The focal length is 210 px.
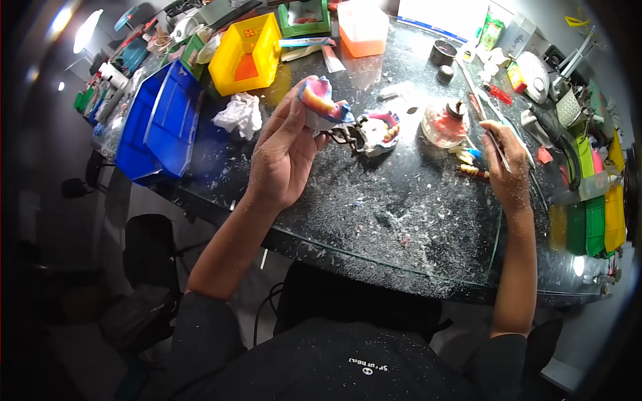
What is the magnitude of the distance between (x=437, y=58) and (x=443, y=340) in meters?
1.327

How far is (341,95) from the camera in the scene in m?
0.313

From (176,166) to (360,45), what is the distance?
15.48 inches

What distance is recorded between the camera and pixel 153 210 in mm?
1143

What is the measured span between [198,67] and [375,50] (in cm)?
41.0

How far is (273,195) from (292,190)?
30 millimetres

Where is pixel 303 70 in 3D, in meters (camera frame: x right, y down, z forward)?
(-0.044, -0.239, 0.336)

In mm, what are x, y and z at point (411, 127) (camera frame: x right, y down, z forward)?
(133, -108, 292)

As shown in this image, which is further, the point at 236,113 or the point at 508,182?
the point at 236,113

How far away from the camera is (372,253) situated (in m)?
0.265

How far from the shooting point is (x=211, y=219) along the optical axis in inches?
12.13

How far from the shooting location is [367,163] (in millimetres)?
288

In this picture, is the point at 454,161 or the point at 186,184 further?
the point at 186,184

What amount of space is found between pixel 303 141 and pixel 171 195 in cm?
30.1

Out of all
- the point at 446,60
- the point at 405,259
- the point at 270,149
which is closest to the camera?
the point at 270,149

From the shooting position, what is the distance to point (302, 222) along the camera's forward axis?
0.930 ft

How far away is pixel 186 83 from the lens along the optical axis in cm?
29.0

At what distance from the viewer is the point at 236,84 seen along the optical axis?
0.298 meters

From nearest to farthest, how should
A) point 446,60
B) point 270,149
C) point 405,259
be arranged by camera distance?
point 270,149, point 405,259, point 446,60

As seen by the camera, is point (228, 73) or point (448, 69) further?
point (228, 73)

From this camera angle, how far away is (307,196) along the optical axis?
0.948ft

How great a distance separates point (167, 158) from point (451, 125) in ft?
1.438

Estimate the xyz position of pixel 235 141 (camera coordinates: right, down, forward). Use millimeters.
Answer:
(-156, -93, 319)
